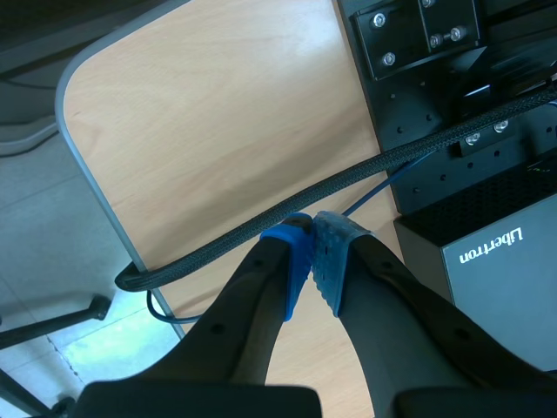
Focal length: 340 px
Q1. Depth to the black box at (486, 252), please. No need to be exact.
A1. Maybe 28 cm.

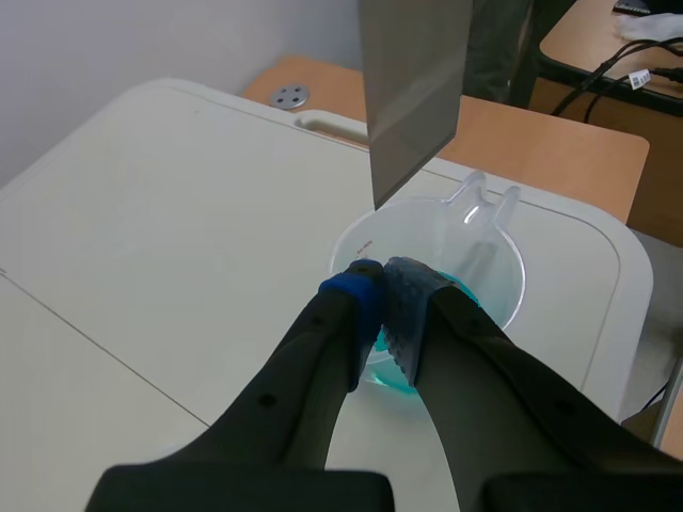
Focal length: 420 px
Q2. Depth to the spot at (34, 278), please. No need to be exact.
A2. Maybe 35 cm.

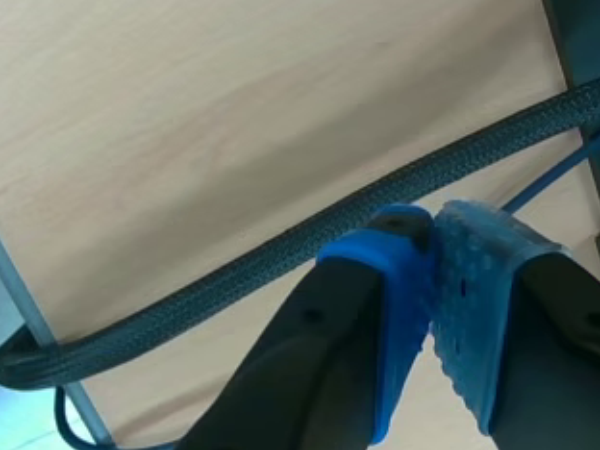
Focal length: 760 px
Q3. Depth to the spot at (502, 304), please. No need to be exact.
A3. Maybe 10 cm.

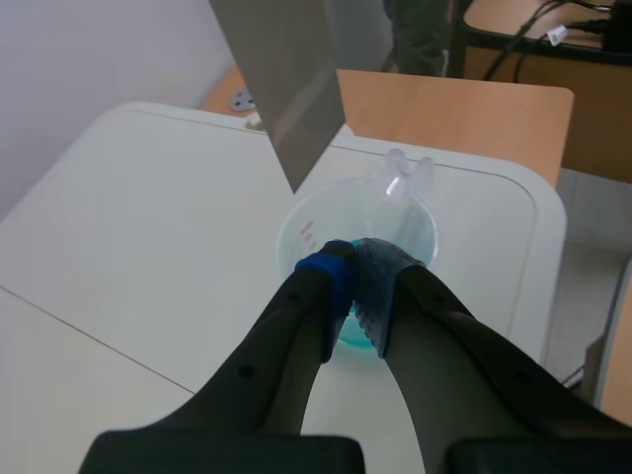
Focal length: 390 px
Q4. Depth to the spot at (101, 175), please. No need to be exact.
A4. Maybe 45 cm.

